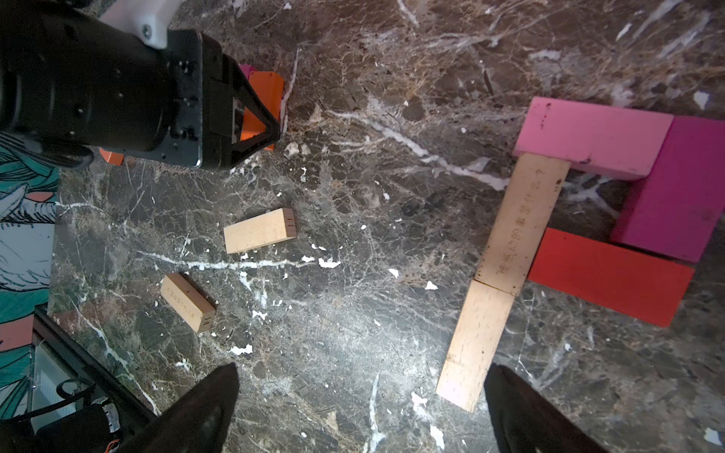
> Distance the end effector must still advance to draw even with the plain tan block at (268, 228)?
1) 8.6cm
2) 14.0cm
2
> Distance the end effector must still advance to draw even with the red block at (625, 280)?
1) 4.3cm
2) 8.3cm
1
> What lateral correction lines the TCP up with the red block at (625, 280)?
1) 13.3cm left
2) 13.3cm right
2
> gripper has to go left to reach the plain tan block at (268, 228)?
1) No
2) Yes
2
